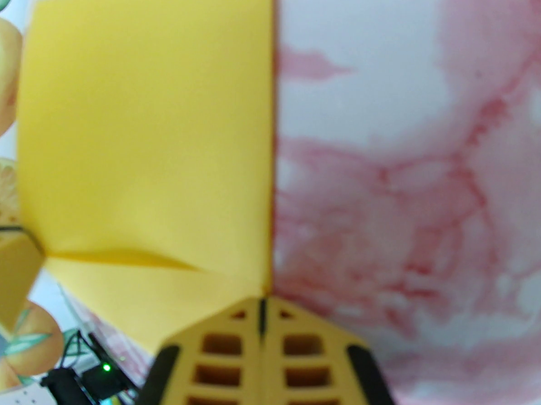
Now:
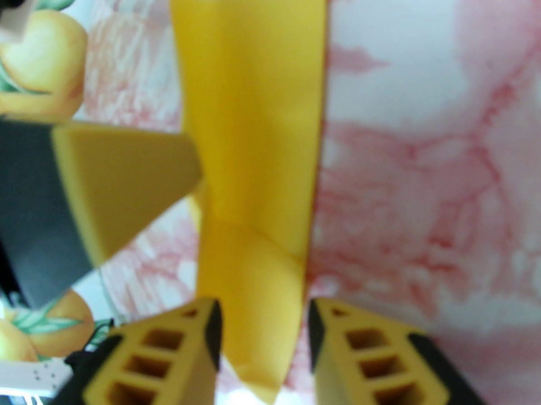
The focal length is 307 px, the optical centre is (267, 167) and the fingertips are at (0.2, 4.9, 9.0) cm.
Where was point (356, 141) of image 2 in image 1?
[316, 162]
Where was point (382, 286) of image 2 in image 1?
[354, 311]
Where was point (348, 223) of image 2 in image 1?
[313, 250]
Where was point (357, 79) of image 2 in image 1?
[314, 89]
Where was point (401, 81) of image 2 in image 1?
[370, 91]
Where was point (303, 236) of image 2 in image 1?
[262, 262]
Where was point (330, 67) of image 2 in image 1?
[280, 74]
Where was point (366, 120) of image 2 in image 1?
[326, 137]
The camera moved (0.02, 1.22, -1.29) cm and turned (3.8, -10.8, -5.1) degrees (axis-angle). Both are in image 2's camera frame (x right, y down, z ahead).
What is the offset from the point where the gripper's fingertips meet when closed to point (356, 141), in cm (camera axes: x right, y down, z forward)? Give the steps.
Same point in image 1: (316, 162)
Lens distortion: small
Corrected for the turn = (316, 162) rotated by (-3.8, 10.8, 5.1) degrees = (377, 190)
Shift in y = 190 − 141 = 49 px
Pixels from centre = 190 − 167 = 23 px
Depth = (focal length × move down − pixels from centre × move ahead) / shift = (307 × 1.22 − 23 × (-1.29)) / 49 = (374.54 − (-29.67)) / 49 = 404.21 / 49 = 8.2 cm
Right of the camera = (x − centre x) × depth / focal length = (356 − 267) × 8.2 / 307 = 2.4 cm
Down from the camera = (y − centre y) × depth / focal length = (141 − 167) × 8.2 / 307 = -0.7 cm
Offset = (right, down, depth) − fingertips = (2.4, -0.7, 8.2) − (0.2, 4.9, 9.0) = (2.2, -5.6, -0.8) cm
Between the fingers? no
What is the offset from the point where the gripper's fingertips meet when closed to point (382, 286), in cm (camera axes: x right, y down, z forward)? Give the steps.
Same point in image 1: (354, 311)
Lens distortion: small
Corrected for the turn = (354, 311) rotated by (-3.8, 10.8, 5.1) degrees = (409, 359)
Shift in y = 359 − 286 = 73 px
Pixels from centre = 359 − 167 = 192 px
Depth = (focal length × move down − pixels from centre × move ahead) / shift = (307 × 1.22 − 192 × (-1.29)) / 73 = (374.54 − (-247.68)) / 73 = 622.22 / 73 = 8.5 cm
Right of the camera ≈ 3.6 cm
Down from the camera ≈ 3.8 cm
Offset = (right, down, depth) − fingertips = (3.6, 3.8, 8.5) − (0.2, 4.9, 9.0) = (3.4, -1.1, -0.5) cm
Between the fingers? maybe
